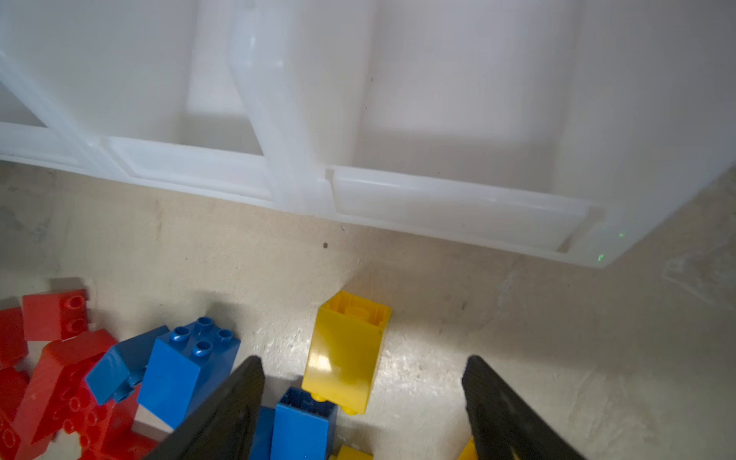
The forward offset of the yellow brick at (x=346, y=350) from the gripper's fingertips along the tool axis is 0.9 in.
